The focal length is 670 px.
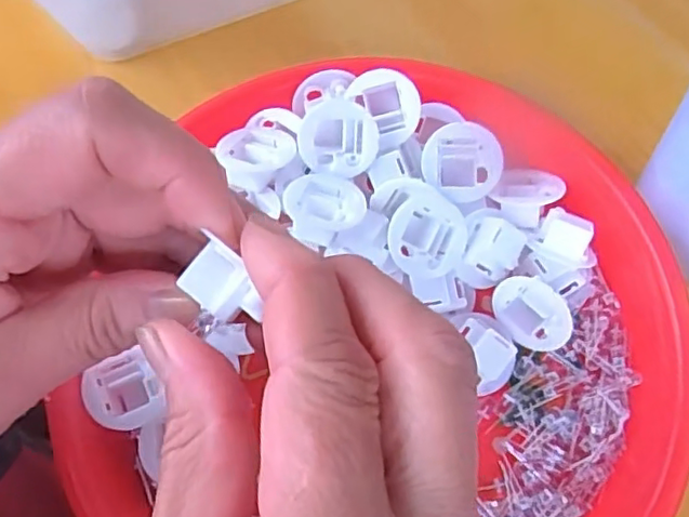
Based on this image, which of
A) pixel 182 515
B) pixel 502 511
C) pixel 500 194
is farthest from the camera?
pixel 500 194

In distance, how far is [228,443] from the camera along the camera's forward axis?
14.0 centimetres

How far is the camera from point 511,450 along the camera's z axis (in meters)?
0.262

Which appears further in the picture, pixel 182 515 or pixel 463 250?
pixel 463 250

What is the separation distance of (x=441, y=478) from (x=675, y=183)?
191mm

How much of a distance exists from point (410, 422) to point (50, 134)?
3.63 inches

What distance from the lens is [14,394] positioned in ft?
0.510

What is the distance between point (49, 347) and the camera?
0.519 ft

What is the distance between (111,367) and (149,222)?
0.363ft

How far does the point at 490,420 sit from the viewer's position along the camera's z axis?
0.267 meters

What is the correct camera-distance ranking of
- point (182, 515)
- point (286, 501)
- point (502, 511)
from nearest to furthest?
point (286, 501)
point (182, 515)
point (502, 511)

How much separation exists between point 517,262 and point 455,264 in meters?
0.025

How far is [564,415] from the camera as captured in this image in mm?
265

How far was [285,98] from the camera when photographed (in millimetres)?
298

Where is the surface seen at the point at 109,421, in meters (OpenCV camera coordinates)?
(-0.088, 0.061, 0.251)

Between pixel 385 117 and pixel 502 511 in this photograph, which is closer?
pixel 502 511

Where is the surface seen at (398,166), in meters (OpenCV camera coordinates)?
(0.023, -0.039, 0.285)

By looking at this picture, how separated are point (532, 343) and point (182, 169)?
0.177 m

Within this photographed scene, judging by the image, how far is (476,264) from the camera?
0.897 feet

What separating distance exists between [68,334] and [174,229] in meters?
0.037

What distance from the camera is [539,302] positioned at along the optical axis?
0.864 feet

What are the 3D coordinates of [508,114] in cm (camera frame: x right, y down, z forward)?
(7.3, -6.4, 29.8)

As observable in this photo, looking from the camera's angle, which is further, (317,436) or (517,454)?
(517,454)
